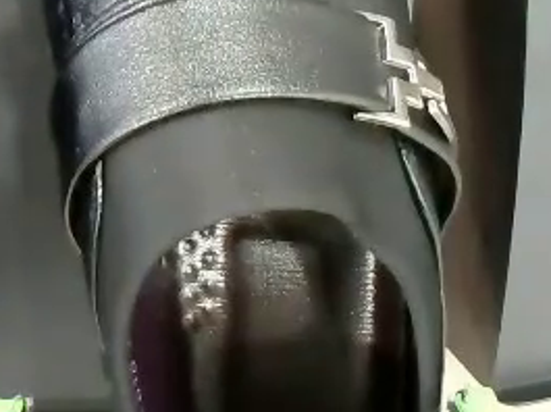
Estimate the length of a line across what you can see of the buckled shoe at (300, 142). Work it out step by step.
Actual size ≈ 7.2 cm
Opposite edges: (64, 169), (448, 126)
Size in the image = √((448 − 64)² + (169 − 126)²) = 386 px
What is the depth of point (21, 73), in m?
0.202
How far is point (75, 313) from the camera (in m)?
0.227
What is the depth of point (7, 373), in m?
0.231
